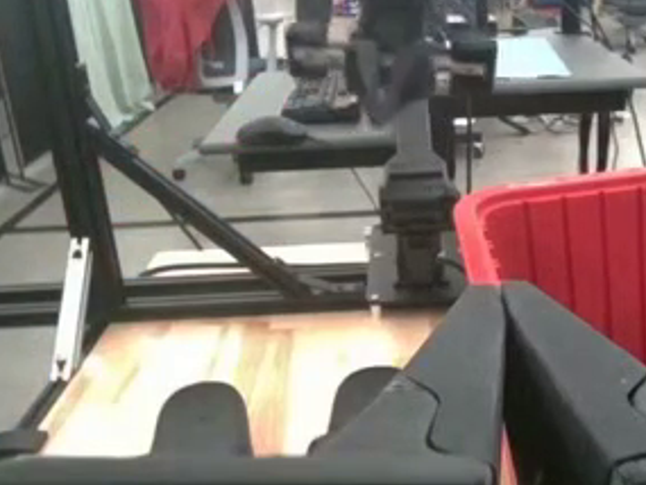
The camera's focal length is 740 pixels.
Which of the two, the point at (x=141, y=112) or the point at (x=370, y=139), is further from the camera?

That would be the point at (x=141, y=112).

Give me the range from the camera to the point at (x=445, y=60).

I'd estimate 0.66 m.

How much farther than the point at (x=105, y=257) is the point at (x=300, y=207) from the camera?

Roughly 2.54 m farther from the camera.

